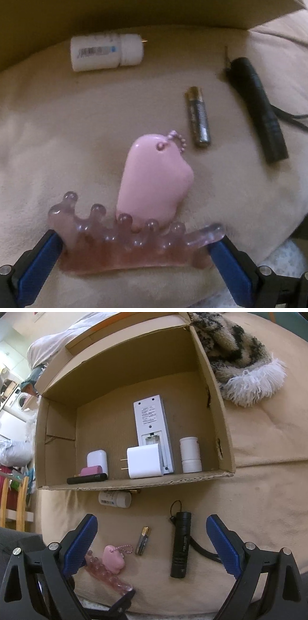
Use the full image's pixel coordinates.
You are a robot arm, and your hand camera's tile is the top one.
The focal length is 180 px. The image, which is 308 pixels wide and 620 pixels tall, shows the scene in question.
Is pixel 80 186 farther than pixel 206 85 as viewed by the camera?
No

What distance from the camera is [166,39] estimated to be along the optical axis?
12.1 cm

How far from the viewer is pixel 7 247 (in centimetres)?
7.9

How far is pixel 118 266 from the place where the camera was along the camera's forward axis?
0.086 metres

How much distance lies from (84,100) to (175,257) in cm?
10.6

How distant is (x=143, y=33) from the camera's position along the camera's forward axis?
119mm

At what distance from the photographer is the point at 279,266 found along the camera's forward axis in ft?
0.351

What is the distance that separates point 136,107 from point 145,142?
0.033 m

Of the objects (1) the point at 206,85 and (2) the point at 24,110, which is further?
(1) the point at 206,85

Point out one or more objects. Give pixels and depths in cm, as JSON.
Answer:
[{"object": "pink charm", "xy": [155, 178], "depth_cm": 8.6}, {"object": "comb", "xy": [131, 241], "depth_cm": 8.7}, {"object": "white bottle", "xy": [106, 52], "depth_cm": 9.6}, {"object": "bed", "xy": [3, 143], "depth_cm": 9.1}]

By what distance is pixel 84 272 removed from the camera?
8.4cm

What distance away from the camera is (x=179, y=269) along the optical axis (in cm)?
9.4

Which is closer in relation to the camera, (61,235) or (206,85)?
(61,235)

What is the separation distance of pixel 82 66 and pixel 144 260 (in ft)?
0.388

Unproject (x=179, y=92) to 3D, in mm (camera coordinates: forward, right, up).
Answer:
(114, 17, 40)

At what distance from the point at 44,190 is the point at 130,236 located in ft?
0.184

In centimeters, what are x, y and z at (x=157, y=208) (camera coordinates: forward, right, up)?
(8.9, 0.2, -2.7)

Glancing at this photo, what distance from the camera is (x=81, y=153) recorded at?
9.8 centimetres
